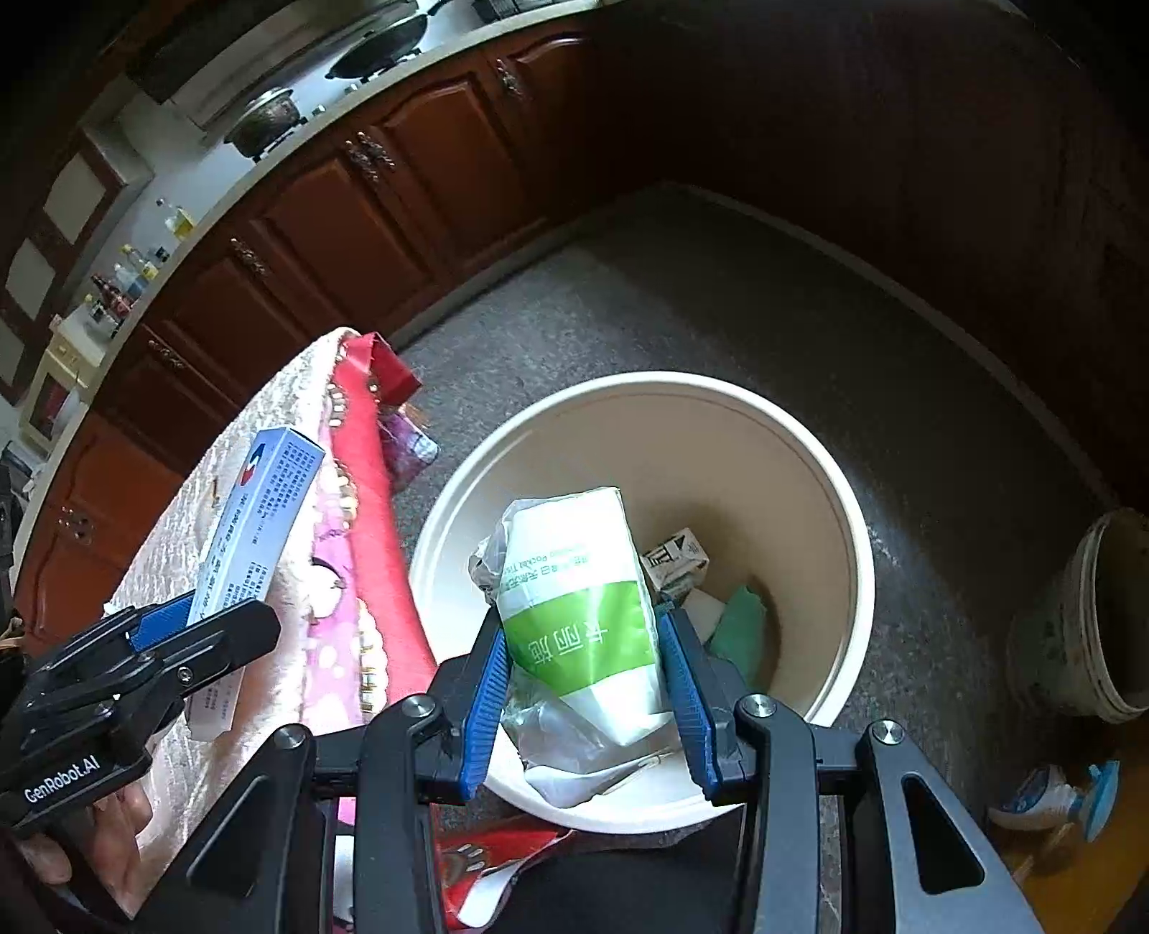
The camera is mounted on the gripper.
To set a cup down as far from the box at (281,465) as possible, which side of the image should it go on, left or right? Answer: right
From which side should air be blown at the box at (281,465) to move it away from the photo's middle, right or left? Answer: right
